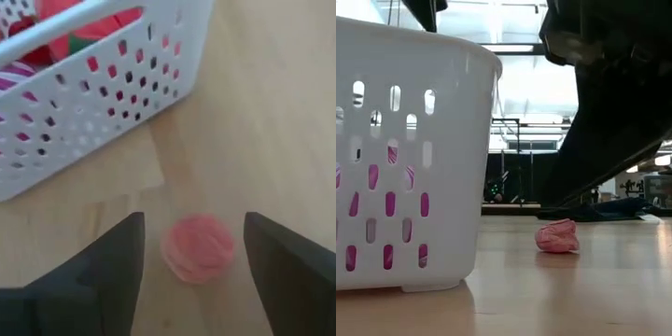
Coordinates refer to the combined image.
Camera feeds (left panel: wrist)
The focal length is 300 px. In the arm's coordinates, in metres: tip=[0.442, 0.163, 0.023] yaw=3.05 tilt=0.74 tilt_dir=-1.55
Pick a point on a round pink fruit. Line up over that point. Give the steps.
Round pink fruit: pixel (199, 247)
Spot straight below the gripper: (200, 235)
Error right in the picture: about -0.001 m
Error up in the picture: about -0.005 m
Picture right, in the arm's axes = (cos(yaw), sin(yaw)) = (cos(3.05), sin(3.05)) = (-0.996, 0.091)
Picture up, in the arm's axes = (-sin(yaw), cos(yaw)) = (-0.091, -0.996)
Move = error right * picture right + error up * picture up = -0.001 * (-0.996, 0.091) + (-0.005) * (-0.091, -0.996) = (0.001, 0.005) m
Target = tip + move = (0.442, 0.163) + (0.001, 0.005) = (0.443, 0.168) m
Distance to move = sqrt(0.001^2 + 0.005^2) = 0.005 m
Already lined up (within 0.02 m)? 0.005 < 0.02, so yes
